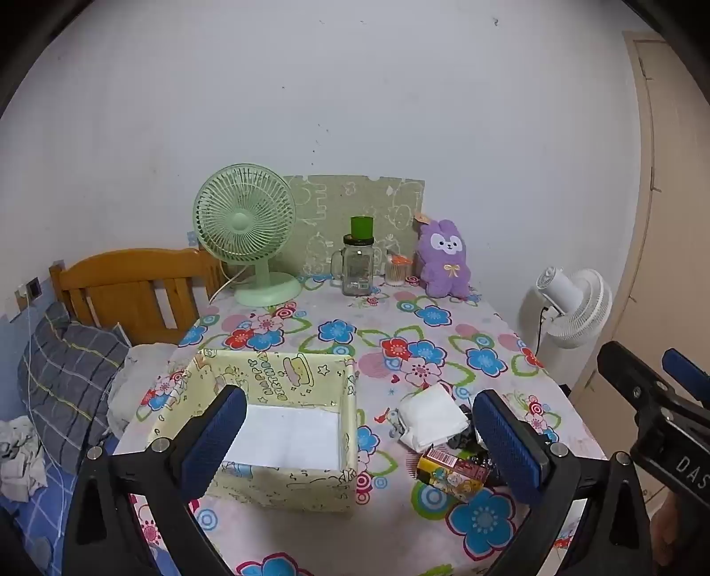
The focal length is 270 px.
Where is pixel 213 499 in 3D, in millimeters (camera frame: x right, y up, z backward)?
(-159, -209, -216)

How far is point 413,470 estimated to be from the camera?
27.4 centimetres

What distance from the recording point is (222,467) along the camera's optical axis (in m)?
0.172

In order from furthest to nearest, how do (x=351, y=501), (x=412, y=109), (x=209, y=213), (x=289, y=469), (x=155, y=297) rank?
(x=155, y=297) > (x=412, y=109) > (x=209, y=213) > (x=351, y=501) > (x=289, y=469)

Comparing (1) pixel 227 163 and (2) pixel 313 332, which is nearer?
(2) pixel 313 332

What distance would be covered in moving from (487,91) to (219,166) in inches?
30.92

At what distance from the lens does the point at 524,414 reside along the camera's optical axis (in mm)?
334

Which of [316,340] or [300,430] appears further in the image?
[316,340]

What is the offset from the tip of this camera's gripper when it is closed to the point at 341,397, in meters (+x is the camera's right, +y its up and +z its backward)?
(-0.018, -0.066, -0.173)

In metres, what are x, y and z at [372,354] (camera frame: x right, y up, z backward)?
(0.026, -0.077, -0.469)

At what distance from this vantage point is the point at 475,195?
2.269ft

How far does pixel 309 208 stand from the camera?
0.689m

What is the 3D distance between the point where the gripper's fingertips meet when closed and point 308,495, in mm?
146

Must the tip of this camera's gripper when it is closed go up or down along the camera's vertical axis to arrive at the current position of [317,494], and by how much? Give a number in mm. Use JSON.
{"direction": "down", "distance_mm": 123}

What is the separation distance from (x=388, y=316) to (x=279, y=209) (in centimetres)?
31.4

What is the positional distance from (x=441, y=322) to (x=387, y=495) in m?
0.393

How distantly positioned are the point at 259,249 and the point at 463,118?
2.101 feet

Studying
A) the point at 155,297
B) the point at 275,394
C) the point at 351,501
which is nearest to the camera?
the point at 351,501

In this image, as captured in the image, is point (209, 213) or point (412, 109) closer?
point (209, 213)

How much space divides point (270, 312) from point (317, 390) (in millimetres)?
318

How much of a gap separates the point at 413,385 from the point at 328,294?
1.141ft

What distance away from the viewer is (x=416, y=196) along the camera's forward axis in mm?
691

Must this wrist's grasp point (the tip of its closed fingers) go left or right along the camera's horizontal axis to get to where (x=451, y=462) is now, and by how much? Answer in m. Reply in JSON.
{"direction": "right", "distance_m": 0.095}

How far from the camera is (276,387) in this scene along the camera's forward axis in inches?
12.59

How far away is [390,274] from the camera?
72.2 cm

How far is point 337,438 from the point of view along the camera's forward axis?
0.305 m

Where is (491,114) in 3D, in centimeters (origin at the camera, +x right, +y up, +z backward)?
(38.6, 56.3, -56.6)
